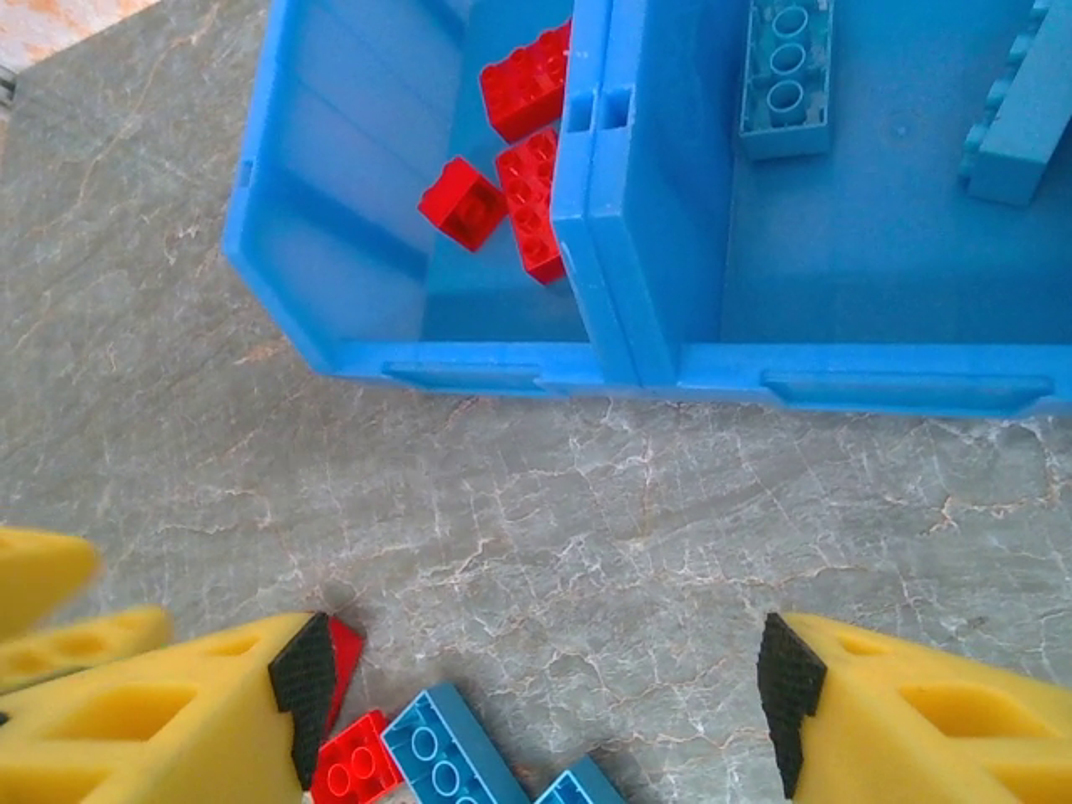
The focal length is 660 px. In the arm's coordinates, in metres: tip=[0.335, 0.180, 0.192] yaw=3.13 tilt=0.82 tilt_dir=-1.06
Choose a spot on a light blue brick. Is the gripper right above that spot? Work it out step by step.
Light blue brick: pixel (791, 32)
Where the gripper would land: (765, 586)
Gap right in the image ≈ 0.030 m
Gap up in the image ≈ 0.216 m
Image right, in the arm's axes = (cos(yaw), sin(yaw)) = (cos(3.13), sin(3.13)) = (-1.000, 0.012)
Image up, in the arm's axes = (-sin(yaw), cos(yaw)) = (-0.012, -1.000)
Move = gap right * image right + gap up * image up = 0.030 * (-1.000, 0.012) + 0.216 * (-0.012, -1.000) = (-0.033, -0.216) m
New position = tip + move = (0.335, 0.180) + (-0.033, -0.216) = (0.302, -0.036) m
Distance to move = sqrt((-0.033)^2 + (-0.216)^2) = 0.219 m
Lined up (within 0.02 m)? 0.219 >= 0.02, so no
